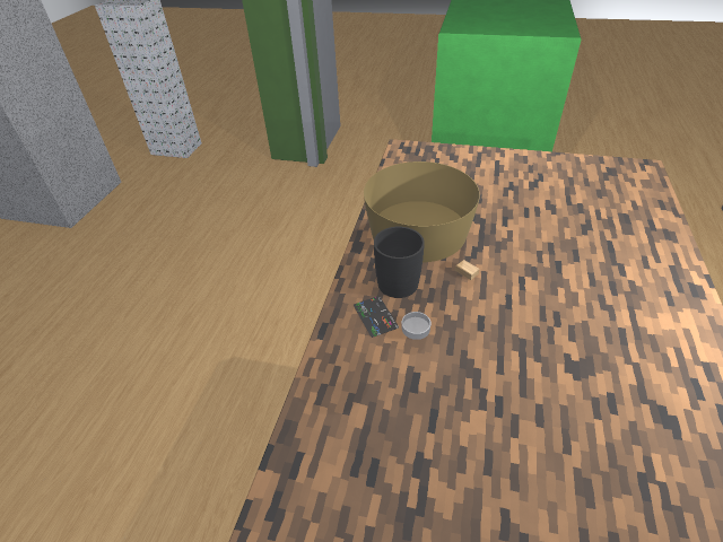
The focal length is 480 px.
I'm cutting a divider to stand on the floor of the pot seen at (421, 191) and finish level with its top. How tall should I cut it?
10 cm
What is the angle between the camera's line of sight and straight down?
47 degrees
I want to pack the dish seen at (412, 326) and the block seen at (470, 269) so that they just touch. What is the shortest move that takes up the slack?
14 cm
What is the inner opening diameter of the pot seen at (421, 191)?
23 cm
